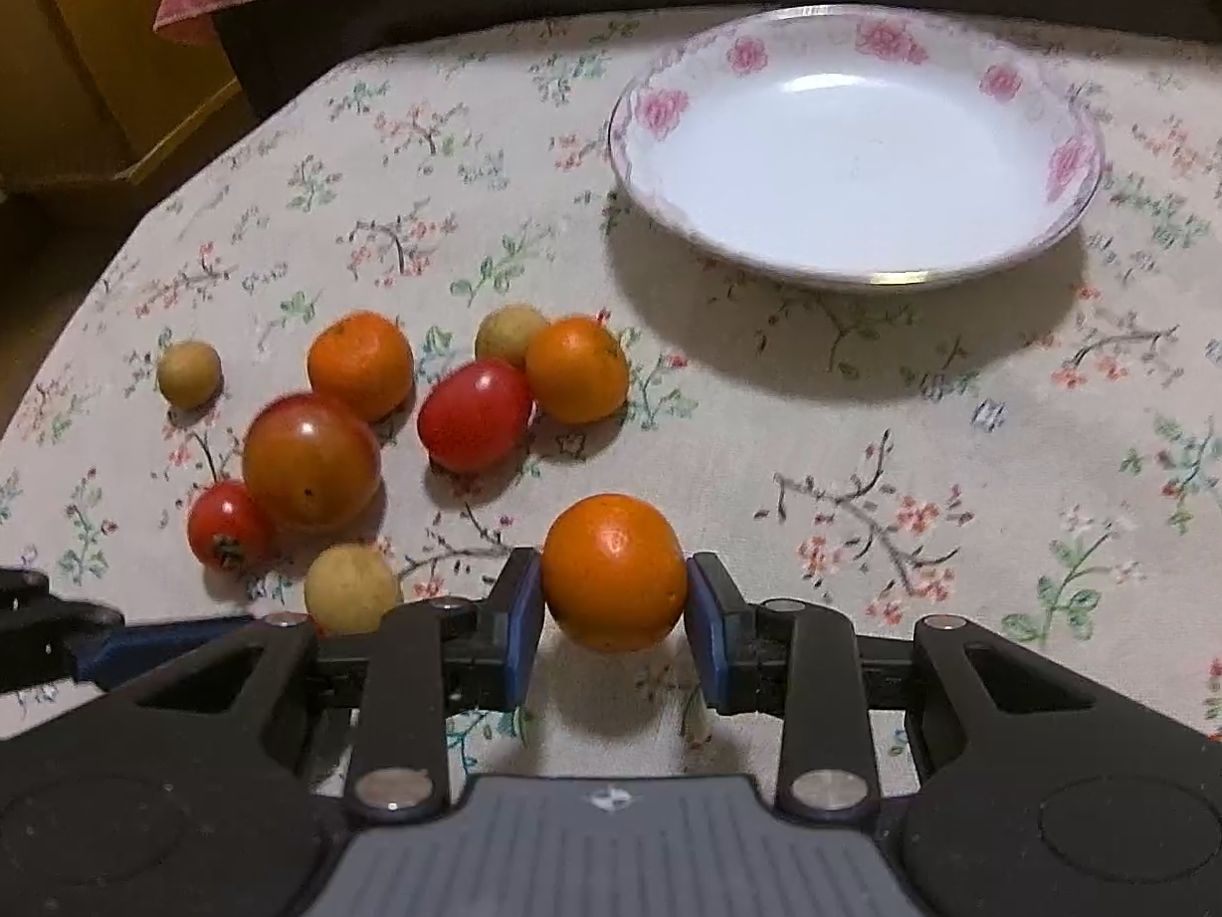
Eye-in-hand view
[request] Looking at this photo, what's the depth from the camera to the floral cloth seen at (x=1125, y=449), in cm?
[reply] Approximately 17.4 cm.
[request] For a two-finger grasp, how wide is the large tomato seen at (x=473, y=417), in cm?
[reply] Approximately 3.4 cm.
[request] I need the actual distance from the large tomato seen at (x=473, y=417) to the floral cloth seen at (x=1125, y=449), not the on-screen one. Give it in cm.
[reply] Approximately 18.7 cm.
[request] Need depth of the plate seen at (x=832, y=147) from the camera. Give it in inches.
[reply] Approximately 10.7 in.
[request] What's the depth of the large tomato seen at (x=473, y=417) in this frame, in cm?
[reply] Approximately 20.2 cm.
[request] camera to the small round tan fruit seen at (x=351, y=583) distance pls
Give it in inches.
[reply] Approximately 7.0 in.
